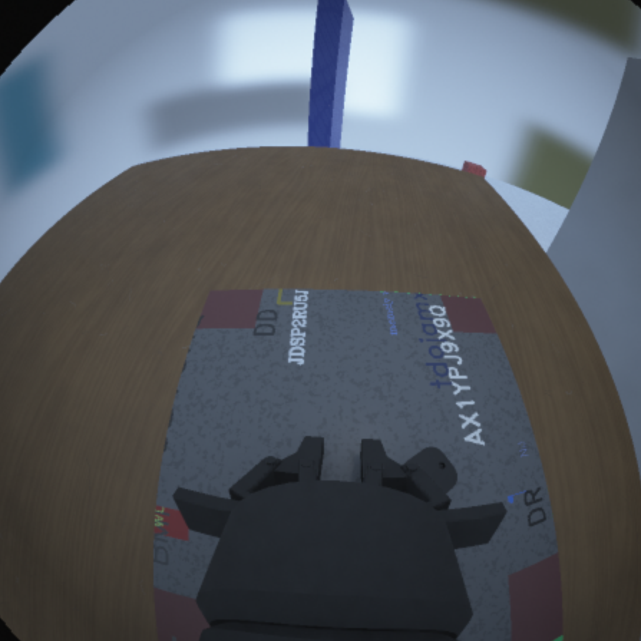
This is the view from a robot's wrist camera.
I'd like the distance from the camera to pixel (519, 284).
232 mm.
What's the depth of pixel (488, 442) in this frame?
129 mm.
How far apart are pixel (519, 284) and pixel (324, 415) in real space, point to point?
238 mm.
